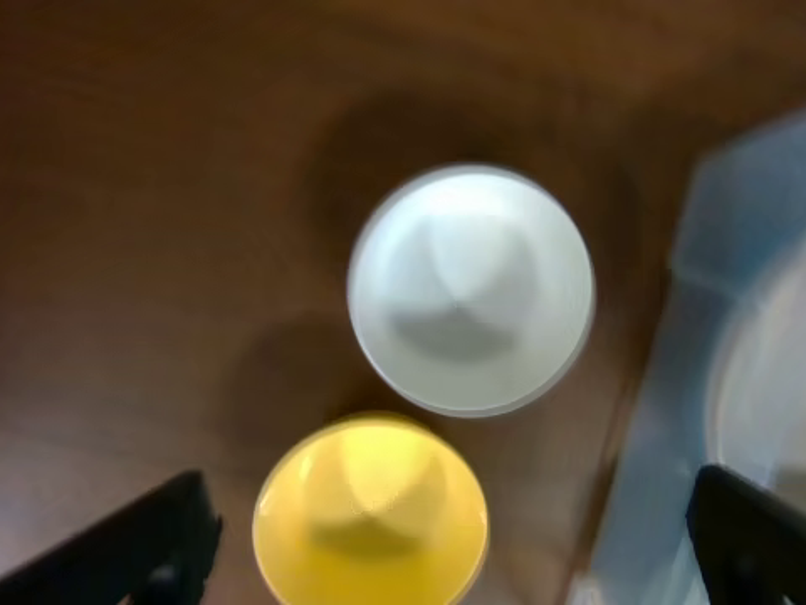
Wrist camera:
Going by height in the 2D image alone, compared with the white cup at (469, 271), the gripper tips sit lower.
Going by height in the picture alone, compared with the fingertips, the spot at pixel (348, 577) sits lower.
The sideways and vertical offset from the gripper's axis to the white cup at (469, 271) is 0.6 centimeters right and 4.9 centimeters down.
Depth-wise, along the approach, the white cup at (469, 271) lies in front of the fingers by 21.8 centimeters.
